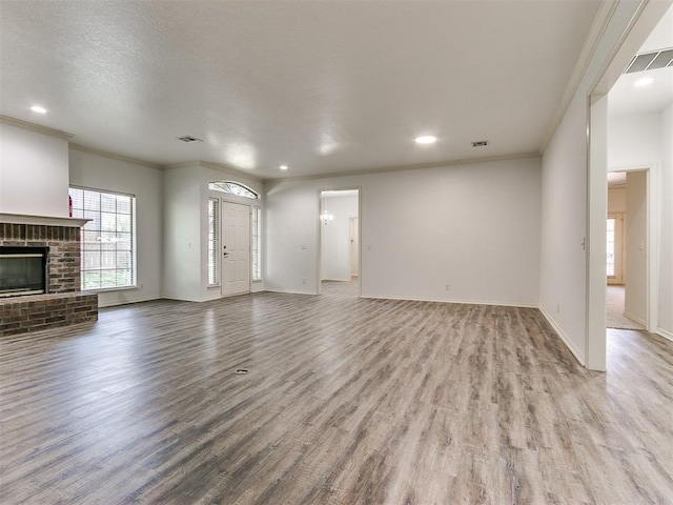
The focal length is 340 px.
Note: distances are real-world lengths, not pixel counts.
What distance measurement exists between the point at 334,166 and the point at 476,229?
3.07 m

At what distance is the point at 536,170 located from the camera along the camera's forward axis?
19.8 feet

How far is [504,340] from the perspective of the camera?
397cm

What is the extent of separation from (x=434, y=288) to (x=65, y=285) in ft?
20.5

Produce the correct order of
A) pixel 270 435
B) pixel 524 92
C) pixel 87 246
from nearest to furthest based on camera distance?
pixel 270 435
pixel 524 92
pixel 87 246

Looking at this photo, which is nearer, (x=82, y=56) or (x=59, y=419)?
(x=59, y=419)

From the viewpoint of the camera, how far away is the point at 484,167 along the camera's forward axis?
6.38 m

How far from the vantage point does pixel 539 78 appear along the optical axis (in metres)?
3.33

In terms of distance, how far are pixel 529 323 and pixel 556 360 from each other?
173 cm

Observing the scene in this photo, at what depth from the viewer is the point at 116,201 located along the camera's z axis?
20.8ft

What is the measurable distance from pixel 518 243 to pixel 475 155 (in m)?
1.78

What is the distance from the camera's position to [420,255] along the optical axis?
6.85 meters

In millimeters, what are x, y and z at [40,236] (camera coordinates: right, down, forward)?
(-4186, -231, 4797)

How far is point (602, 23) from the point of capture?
2.41 metres

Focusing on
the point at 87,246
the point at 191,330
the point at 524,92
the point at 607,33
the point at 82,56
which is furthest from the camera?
the point at 87,246

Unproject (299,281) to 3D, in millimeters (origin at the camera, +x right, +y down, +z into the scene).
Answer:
(-893, 692, 8117)

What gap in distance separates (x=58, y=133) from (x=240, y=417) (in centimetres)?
519

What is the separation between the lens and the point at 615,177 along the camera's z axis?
8.48 meters

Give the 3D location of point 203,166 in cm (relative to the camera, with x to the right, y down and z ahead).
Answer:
(-263, -169, 671)

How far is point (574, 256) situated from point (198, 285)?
240 inches

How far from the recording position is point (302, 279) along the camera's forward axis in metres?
8.08

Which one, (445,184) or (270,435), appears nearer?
(270,435)
